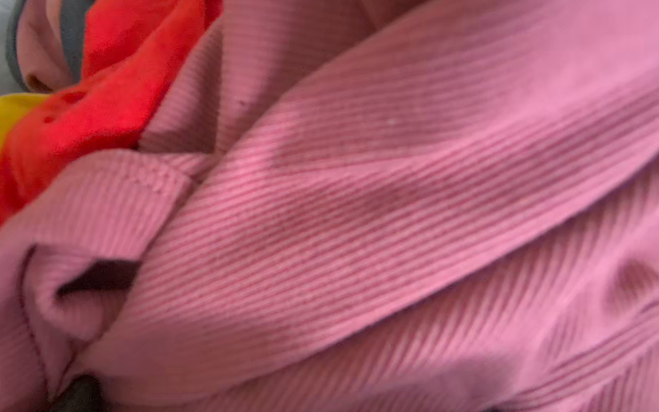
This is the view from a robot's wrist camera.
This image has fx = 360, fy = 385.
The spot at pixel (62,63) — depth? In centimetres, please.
14.4 centimetres
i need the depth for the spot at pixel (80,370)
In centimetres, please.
6.7 centimetres
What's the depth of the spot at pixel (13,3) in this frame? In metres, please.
0.167 metres
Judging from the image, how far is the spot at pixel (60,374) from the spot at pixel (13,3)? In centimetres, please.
20.7 centimetres
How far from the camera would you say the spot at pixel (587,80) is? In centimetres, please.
5.8 centimetres
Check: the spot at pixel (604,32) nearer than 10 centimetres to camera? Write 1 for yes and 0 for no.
1
